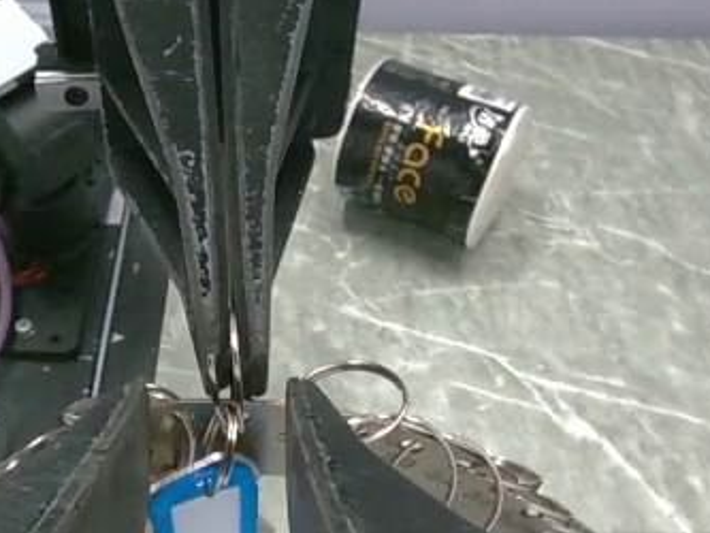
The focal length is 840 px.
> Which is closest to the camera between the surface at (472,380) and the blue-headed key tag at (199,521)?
The blue-headed key tag at (199,521).
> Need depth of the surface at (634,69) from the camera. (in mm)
751 millimetres.
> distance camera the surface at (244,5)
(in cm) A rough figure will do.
15 centimetres.
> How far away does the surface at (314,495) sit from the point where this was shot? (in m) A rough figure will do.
0.09 metres.
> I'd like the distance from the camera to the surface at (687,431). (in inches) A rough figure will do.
21 inches.
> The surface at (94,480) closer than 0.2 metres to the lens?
Yep.
